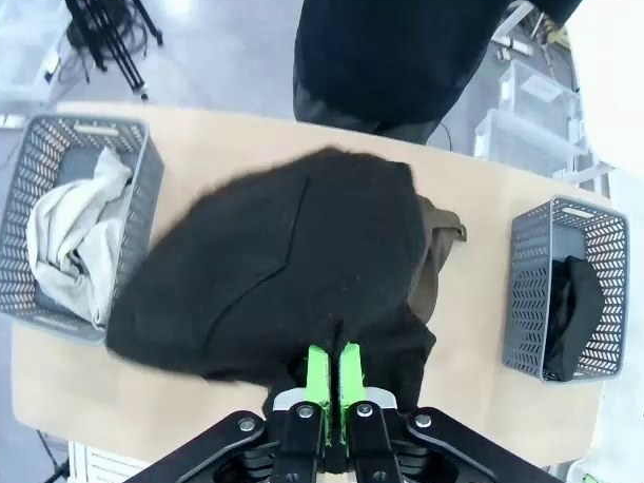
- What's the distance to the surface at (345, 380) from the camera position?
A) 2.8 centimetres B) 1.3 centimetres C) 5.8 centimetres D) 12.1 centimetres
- D
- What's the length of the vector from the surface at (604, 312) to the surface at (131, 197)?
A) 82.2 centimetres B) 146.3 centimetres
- A
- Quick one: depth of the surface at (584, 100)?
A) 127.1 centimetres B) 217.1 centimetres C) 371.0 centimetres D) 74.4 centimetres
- D
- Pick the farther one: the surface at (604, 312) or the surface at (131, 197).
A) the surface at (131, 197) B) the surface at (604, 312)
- B
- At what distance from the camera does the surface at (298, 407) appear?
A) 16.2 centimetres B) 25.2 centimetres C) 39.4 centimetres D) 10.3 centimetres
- D
